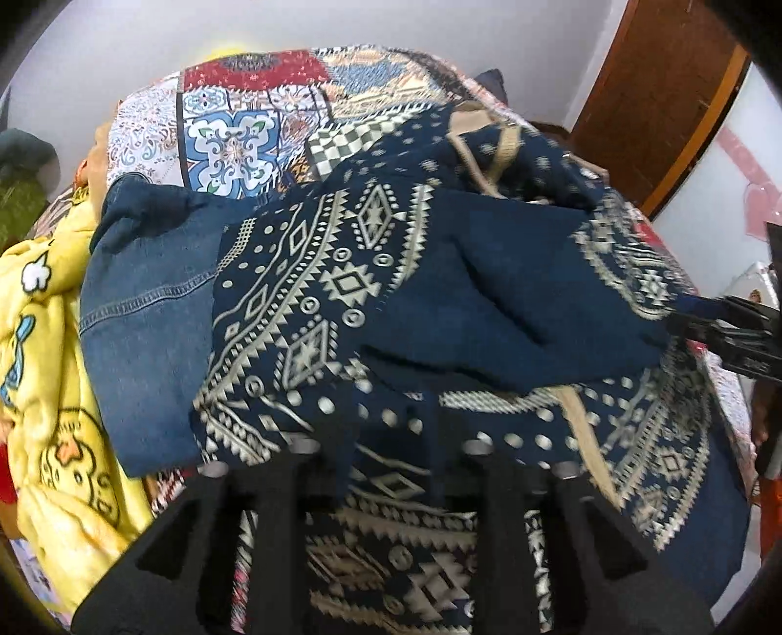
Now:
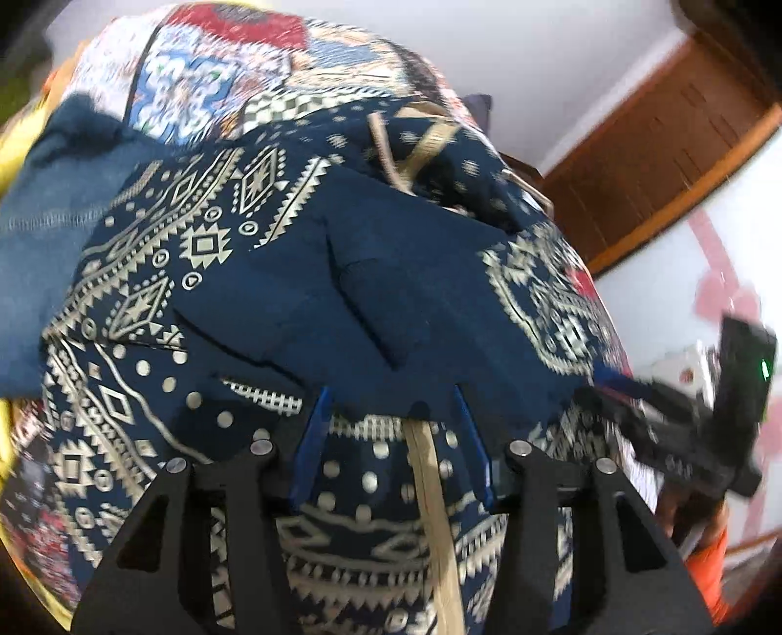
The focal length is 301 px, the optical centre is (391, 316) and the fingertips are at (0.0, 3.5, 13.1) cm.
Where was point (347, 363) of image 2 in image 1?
[506, 352]
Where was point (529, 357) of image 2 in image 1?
[628, 313]
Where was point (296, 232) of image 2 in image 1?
[432, 254]
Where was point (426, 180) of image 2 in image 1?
[508, 182]
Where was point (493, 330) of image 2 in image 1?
[598, 297]
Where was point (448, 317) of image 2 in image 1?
[566, 295]
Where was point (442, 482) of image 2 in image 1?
[593, 429]
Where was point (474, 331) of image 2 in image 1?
[586, 302]
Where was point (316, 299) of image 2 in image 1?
[473, 305]
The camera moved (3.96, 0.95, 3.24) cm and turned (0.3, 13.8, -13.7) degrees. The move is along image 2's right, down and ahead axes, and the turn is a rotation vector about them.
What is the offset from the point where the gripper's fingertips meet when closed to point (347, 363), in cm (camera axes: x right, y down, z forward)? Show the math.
In image 1: (506, 352)
Lens distortion: too large to triangulate
Estimated depth ≈ 13.9 cm
Right of the camera = (x - centre x) · depth / focal length = (347 - 391) · 13.9 / 301 = -2.0 cm
Down from the camera = (y - centre y) · depth / focal length = (363 - 316) · 13.9 / 301 = 2.2 cm
Offset = (right, down, depth) - fingertips = (-2.0, 2.2, 13.9) - (0.0, 3.5, 13.1) = (-2.0, -1.3, 0.8) cm
If I closed now, would that point be between the fingertips? maybe
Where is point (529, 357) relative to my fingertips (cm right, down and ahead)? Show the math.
In image 1: (628, 313)
Lens distortion: too large to triangulate
Estimated depth ≈ 19.1 cm
Right of the camera ≈ 9.5 cm
Down from the camera ≈ 2.8 cm
Offset = (right, down, depth) - fingertips = (9.5, 2.8, 19.1) - (0.0, 3.5, 13.1) = (9.5, -0.7, 6.0) cm
If I closed now, would that point be between the fingertips? no
